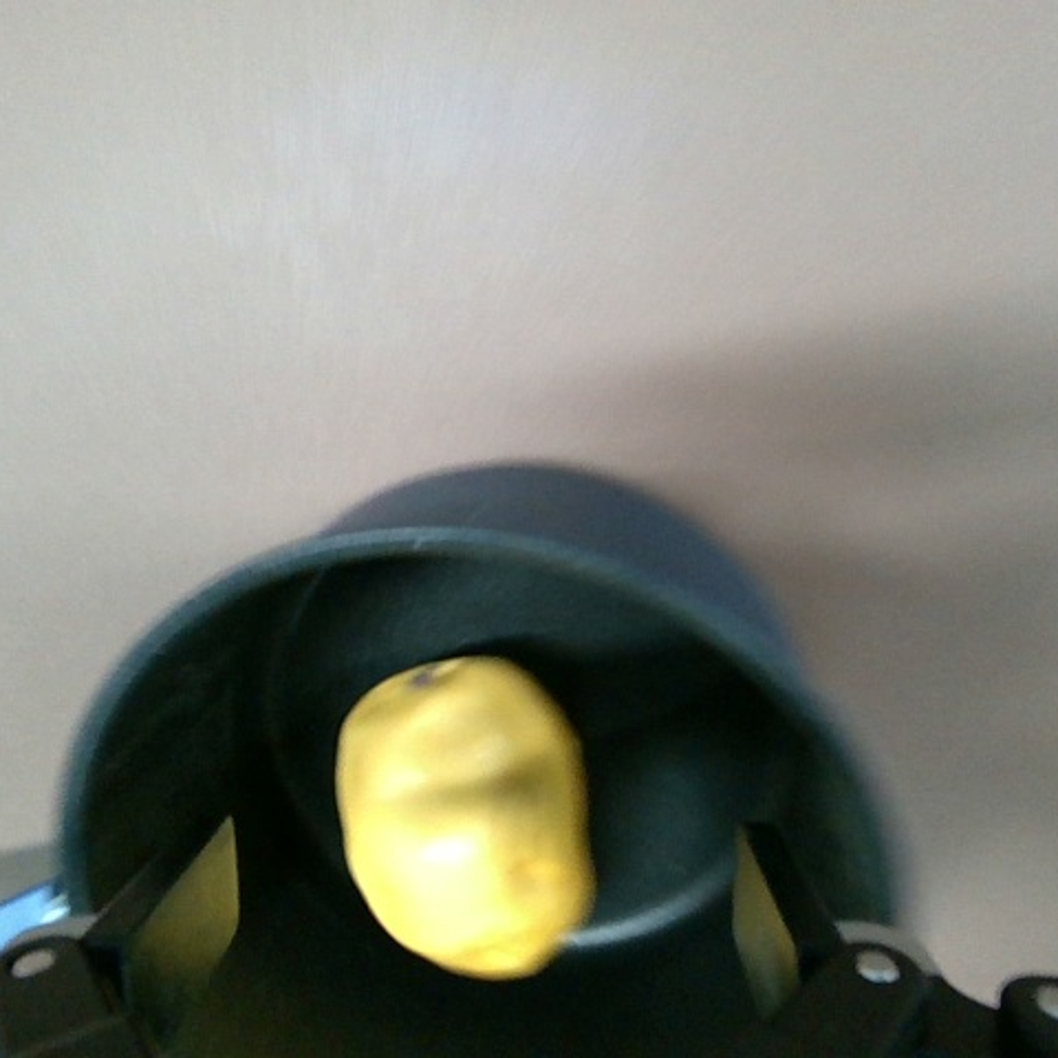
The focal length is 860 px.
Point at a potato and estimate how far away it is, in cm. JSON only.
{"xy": [466, 812], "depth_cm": 19.0}
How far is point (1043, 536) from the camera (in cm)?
21.7
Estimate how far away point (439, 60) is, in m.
0.204
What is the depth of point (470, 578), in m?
0.237
